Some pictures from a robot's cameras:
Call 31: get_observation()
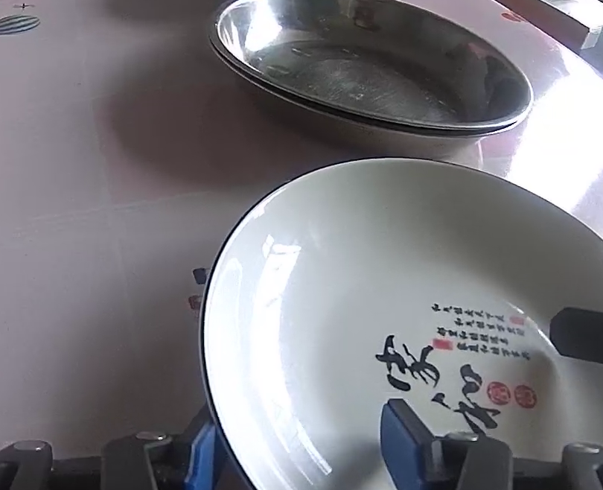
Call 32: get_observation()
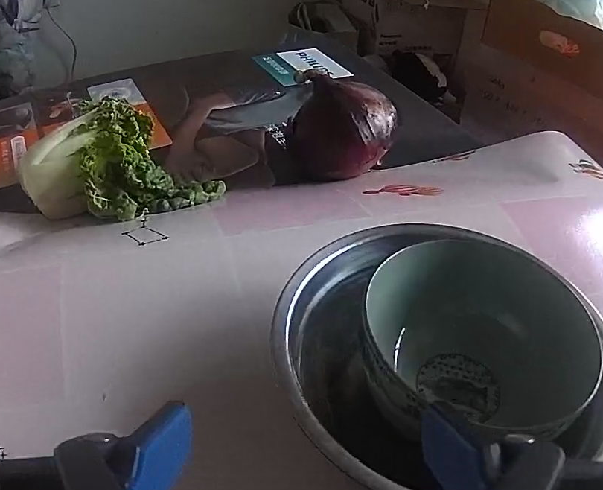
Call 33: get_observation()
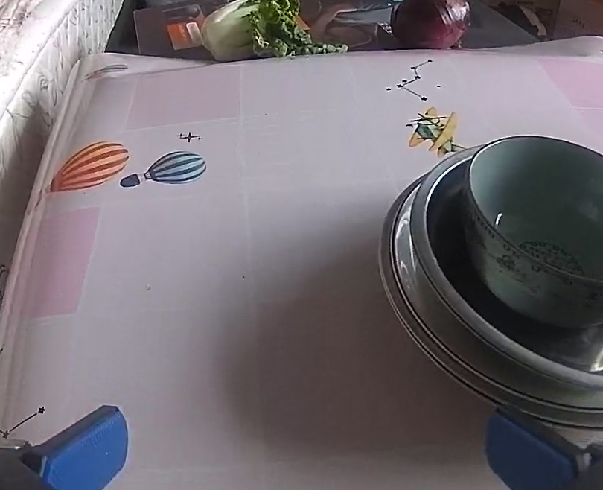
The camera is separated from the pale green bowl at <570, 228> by 11.7 inches.
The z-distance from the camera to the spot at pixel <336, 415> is 10.1 inches.
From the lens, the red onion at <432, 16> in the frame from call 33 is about 24.2 inches away.
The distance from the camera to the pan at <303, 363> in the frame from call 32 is 9.1 inches.
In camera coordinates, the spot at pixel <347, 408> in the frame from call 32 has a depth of 8.7 inches.
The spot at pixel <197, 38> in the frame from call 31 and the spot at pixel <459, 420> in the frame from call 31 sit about 12.3 inches from each other.
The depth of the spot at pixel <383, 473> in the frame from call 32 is 7.7 inches.
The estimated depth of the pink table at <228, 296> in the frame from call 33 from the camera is 12.3 inches.
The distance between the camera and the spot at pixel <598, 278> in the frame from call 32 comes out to 13.9 inches.
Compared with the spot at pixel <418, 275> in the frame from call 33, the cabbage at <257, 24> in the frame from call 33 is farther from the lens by 13.6 inches.
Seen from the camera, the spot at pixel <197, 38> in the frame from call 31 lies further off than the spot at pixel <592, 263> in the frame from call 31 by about 6.4 inches.
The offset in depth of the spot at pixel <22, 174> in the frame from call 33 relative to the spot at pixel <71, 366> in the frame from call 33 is 12.1 inches.
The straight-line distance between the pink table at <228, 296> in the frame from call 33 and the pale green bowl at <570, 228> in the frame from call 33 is 8.0 inches.
